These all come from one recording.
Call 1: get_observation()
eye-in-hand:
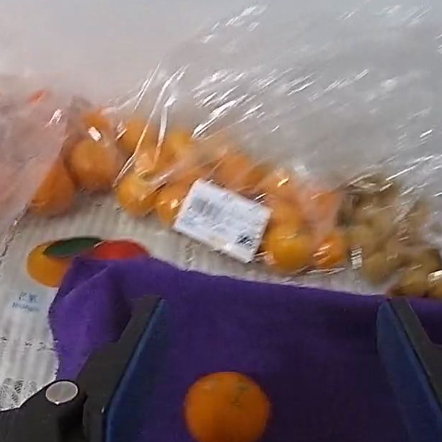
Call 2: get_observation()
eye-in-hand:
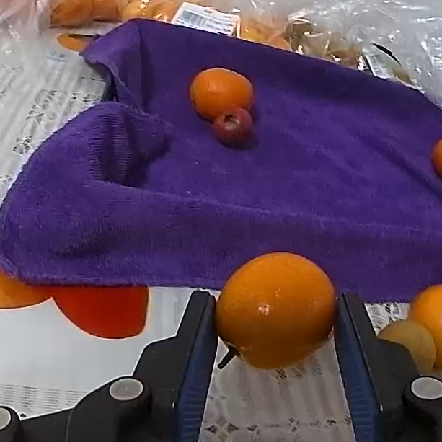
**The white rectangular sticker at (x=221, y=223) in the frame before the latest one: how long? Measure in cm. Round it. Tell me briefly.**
6 cm.

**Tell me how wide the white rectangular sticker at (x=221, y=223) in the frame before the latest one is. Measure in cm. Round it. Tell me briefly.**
roughly 4 cm

